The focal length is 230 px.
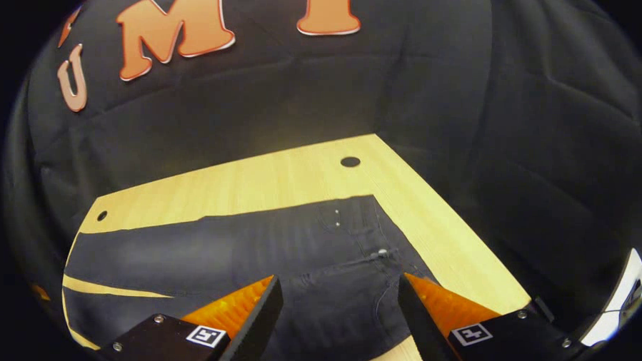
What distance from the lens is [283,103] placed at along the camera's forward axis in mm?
565

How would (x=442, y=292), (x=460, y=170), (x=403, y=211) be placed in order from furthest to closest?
(x=460, y=170), (x=403, y=211), (x=442, y=292)

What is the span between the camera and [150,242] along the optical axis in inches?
14.44

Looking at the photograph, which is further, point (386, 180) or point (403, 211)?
point (386, 180)

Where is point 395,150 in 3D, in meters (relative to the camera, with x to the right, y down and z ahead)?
(0.263, -0.124, 0.776)

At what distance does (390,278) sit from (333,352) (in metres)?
0.147

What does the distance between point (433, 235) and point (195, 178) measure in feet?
2.131

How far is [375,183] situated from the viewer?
523mm

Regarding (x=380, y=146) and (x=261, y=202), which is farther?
(x=380, y=146)

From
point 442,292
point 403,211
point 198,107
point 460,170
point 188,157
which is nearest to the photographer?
point 442,292

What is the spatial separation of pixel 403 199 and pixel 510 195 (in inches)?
18.42

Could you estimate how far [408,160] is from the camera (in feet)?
2.585

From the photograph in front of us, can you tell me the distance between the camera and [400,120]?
68.7 cm

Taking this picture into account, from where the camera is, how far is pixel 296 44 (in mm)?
454

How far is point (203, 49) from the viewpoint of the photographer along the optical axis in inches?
15.81

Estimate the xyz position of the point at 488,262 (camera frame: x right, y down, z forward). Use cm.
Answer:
(28.4, 16.2, 29.0)

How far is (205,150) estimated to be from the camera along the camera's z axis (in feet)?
1.995

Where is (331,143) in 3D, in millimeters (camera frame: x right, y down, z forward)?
(32, -131, 691)

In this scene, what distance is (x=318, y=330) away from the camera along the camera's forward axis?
0.754ft

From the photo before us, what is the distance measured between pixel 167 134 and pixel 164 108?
0.093 metres

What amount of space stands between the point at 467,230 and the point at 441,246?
0.248ft

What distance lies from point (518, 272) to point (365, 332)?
771mm
